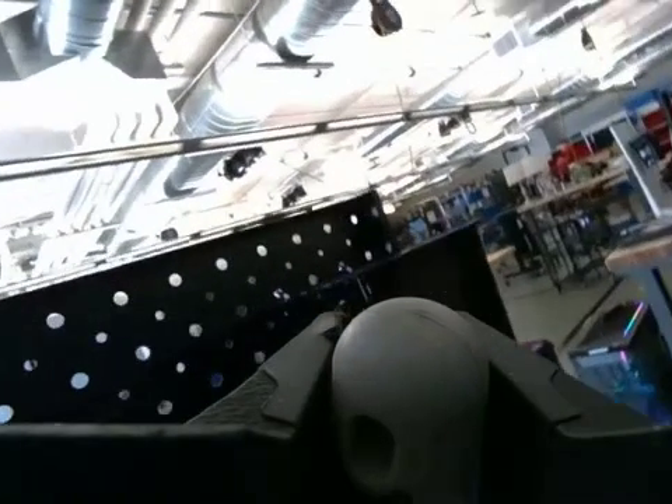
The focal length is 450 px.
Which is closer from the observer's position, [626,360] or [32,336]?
[32,336]

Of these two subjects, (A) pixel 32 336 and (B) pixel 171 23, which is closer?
(A) pixel 32 336

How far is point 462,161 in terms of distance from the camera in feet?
17.45

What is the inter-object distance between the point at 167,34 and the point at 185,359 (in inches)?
128.47

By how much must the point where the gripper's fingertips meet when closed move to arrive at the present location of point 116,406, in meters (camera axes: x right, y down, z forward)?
(-0.107, 0.044, 0.083)

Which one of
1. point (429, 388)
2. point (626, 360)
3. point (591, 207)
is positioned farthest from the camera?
point (591, 207)

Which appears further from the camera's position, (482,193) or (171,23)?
(482,193)

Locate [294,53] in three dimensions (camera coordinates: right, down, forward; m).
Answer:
(-0.291, -1.411, 3.253)

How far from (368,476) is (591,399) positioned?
35 millimetres

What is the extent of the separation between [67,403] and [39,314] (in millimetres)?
37

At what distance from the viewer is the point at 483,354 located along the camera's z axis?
8.0cm

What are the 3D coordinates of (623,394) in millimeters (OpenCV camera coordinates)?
(1104, 546, 1666)

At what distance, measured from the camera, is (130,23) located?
2.69m

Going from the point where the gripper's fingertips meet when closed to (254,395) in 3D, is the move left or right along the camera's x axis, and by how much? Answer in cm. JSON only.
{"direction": "left", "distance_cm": 2.8}

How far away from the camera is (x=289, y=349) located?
8.4 cm

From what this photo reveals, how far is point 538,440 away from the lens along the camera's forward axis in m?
0.06

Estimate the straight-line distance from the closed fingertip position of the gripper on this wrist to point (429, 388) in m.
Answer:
0.04

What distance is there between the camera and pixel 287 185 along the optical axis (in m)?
5.34

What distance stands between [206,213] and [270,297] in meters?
5.16

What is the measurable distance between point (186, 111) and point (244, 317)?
368.1 cm

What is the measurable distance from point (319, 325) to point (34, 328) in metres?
0.14

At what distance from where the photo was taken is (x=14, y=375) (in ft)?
0.57

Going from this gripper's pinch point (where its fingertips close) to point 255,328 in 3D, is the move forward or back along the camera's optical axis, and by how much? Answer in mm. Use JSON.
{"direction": "forward", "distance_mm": 127}

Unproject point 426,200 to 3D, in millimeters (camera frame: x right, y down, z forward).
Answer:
(1070, -602, 5316)

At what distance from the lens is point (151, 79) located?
8.873 feet

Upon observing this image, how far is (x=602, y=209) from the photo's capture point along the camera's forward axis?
452.8 cm

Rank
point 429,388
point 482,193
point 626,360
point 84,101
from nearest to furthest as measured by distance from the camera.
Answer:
1. point 429,388
2. point 626,360
3. point 84,101
4. point 482,193
